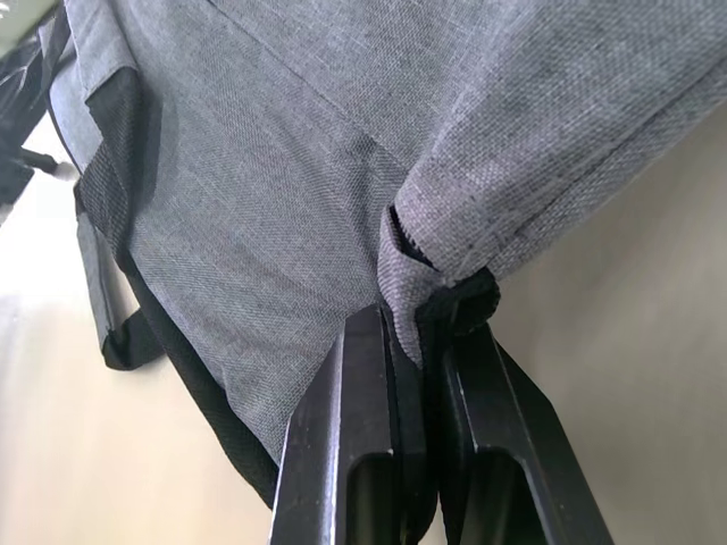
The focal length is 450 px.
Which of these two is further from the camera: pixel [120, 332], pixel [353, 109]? pixel [120, 332]
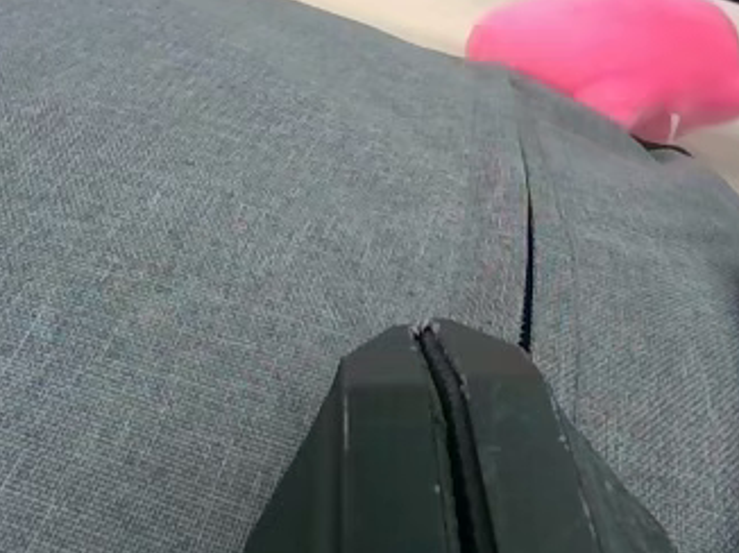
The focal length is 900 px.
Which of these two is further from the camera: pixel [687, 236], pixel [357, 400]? pixel [687, 236]
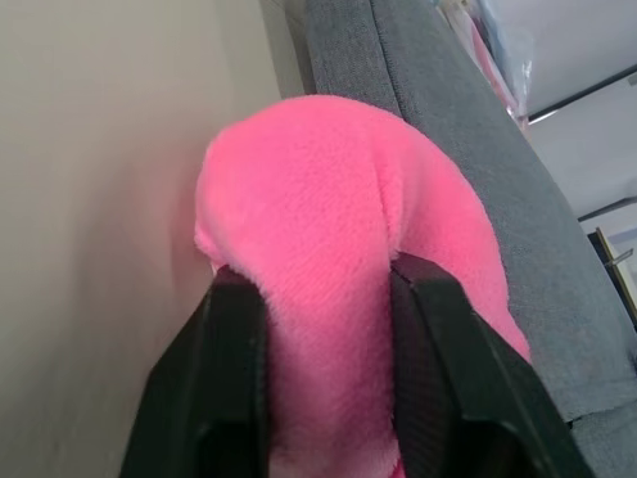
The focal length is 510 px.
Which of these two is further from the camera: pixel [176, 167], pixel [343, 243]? pixel [176, 167]
